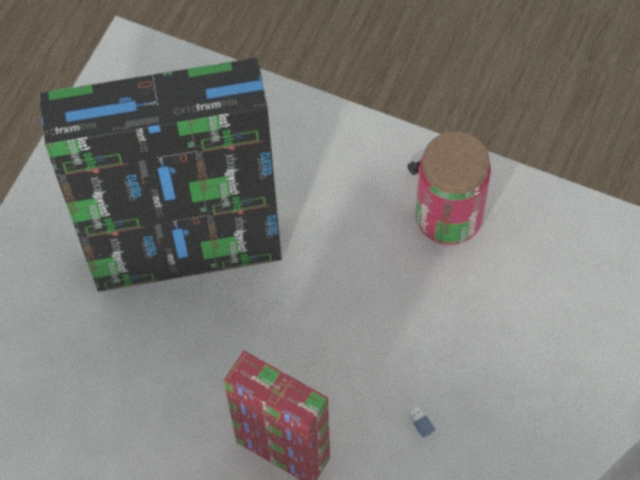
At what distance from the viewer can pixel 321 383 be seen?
5.069 feet

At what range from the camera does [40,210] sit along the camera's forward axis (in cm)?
164.3

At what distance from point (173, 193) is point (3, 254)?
0.280m

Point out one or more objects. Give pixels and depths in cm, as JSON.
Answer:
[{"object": "plug", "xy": [421, 422], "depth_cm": 151.5}, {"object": "jar", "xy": [452, 188], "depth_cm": 150.2}]

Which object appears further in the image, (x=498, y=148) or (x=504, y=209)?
(x=498, y=148)

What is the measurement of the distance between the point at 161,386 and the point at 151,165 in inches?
10.86

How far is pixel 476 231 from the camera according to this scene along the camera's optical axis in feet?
5.275

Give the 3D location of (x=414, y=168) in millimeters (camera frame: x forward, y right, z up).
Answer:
(1642, 104, 79)

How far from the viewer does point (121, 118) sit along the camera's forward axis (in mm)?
1329

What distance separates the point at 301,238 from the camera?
63.84 inches

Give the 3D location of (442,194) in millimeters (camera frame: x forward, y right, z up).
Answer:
(1517, 125, 46)

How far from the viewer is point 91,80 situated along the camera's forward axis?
5.638 ft

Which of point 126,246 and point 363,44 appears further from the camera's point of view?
point 363,44

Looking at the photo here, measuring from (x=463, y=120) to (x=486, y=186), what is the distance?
3.727ft

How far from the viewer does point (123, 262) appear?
60.85 inches

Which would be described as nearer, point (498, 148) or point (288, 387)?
point (288, 387)

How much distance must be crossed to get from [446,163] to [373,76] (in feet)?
3.944

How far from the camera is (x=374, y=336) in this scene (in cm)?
156.8
